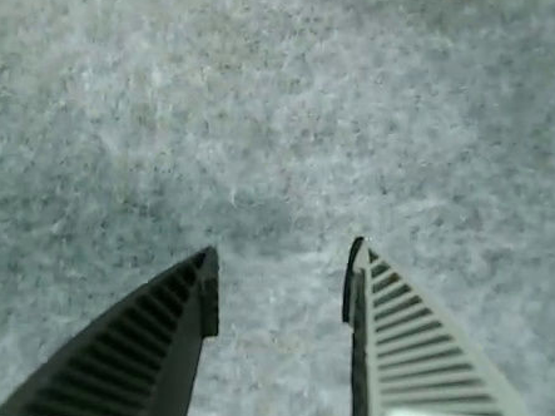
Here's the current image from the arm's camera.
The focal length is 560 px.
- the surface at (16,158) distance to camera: 150 millimetres
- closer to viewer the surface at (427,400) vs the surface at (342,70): the surface at (427,400)
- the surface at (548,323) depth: 150 millimetres
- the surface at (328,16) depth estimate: 155 millimetres
